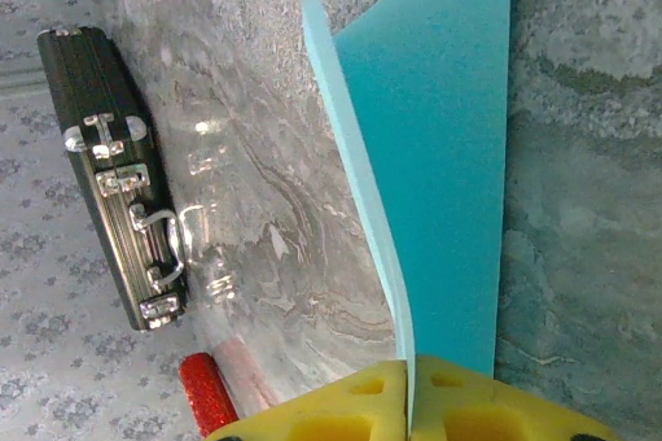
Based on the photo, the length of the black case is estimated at 0.340 m.
